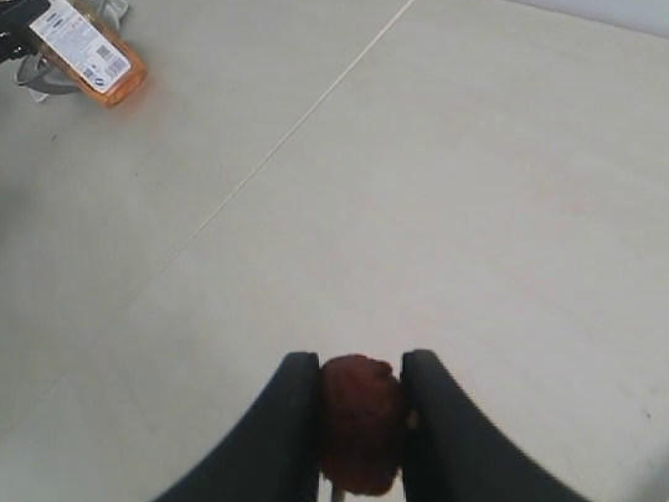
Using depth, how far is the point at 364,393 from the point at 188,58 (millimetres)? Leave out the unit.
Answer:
883
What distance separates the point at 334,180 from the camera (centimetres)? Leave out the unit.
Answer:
57.6
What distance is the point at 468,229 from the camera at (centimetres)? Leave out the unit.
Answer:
45.6
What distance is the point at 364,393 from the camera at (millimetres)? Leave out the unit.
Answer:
112
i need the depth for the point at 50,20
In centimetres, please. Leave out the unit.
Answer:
84.9
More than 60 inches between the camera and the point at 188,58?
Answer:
no
